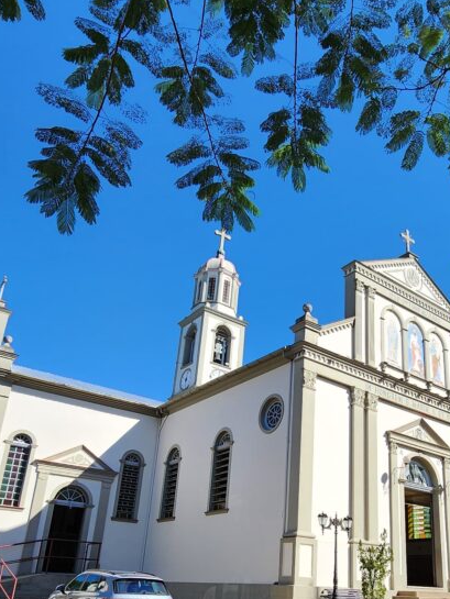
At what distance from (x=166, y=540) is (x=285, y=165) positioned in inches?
682

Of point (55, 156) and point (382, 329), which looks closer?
point (55, 156)

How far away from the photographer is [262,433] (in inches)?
634

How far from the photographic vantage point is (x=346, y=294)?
18.6m

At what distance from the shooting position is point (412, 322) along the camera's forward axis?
19.4 metres

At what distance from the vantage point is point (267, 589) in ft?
43.2

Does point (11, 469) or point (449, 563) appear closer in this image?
point (449, 563)

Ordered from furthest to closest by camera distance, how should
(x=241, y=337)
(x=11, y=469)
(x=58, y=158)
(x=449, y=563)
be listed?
1. (x=241, y=337)
2. (x=11, y=469)
3. (x=449, y=563)
4. (x=58, y=158)

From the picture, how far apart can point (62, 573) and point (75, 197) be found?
18.2 meters

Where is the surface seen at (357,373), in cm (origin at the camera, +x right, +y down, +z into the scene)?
(413, 234, 1667)

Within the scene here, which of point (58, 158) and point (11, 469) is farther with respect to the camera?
point (11, 469)

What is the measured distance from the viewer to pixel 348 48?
4.49m

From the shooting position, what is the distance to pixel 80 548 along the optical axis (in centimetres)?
1968

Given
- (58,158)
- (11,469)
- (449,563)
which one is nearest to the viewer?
(58,158)

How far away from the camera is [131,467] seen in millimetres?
21511

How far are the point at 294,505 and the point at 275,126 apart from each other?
11231 mm

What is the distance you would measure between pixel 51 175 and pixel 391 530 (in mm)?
14856

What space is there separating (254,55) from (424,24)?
1.38 metres

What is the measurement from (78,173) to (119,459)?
18.9 meters

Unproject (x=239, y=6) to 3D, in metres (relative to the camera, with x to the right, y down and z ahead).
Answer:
(0.16, -2.09, 4.52)

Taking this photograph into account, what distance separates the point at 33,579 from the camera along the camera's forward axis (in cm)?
1766

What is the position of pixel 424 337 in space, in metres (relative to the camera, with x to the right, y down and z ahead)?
(7.30, 1.47, 19.50)

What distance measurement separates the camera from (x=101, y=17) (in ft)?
14.3
